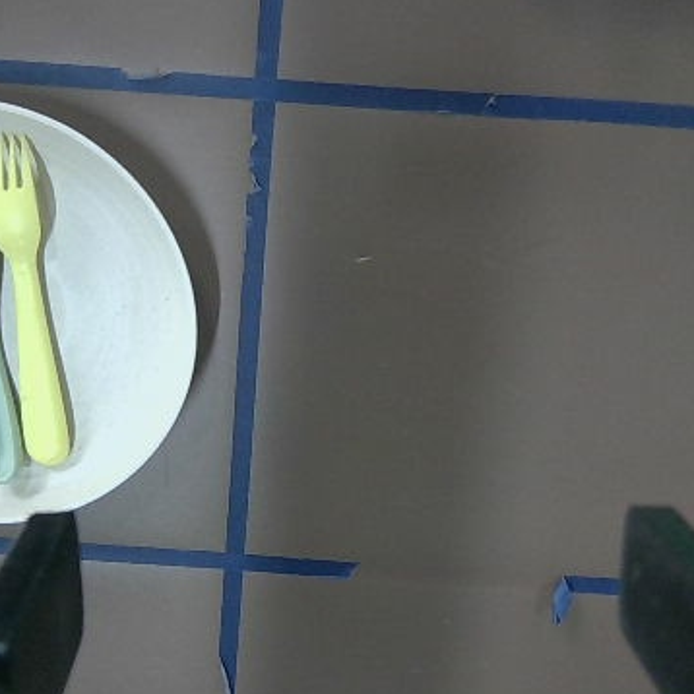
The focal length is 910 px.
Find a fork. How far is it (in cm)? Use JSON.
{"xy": [10, 204], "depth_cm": 39.8}
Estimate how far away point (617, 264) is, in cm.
41.8
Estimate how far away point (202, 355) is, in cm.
43.6
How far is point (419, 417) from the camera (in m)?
0.441
